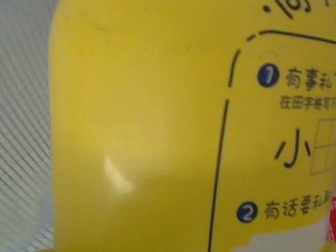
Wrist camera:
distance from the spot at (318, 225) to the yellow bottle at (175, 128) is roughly 37 millimetres
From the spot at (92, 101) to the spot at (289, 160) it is 36 millimetres.
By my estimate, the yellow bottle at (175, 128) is 60 millimetres from the camera.
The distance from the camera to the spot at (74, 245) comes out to 70 millimetres.
